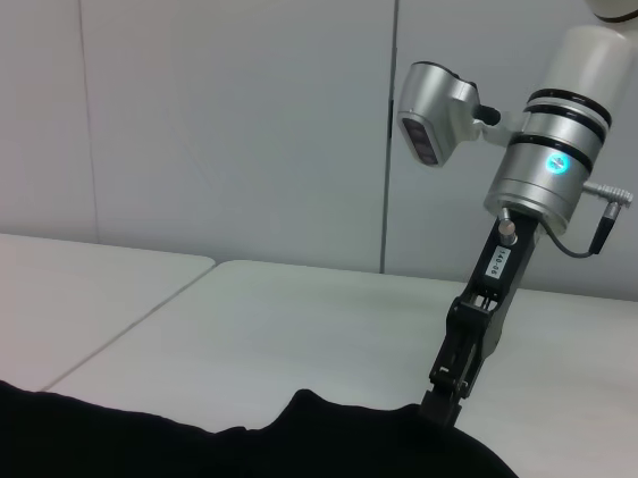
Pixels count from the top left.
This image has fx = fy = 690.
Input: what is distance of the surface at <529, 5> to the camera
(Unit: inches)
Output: 27.6 inches
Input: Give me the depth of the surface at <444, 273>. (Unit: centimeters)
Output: 79.3 centimeters
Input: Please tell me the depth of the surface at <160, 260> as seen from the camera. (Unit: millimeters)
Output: 825 millimeters
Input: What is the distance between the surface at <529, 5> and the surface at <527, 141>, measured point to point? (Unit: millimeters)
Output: 304 millimeters
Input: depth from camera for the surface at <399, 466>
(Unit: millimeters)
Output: 425 millimeters
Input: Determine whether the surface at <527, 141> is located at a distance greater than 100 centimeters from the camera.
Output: no
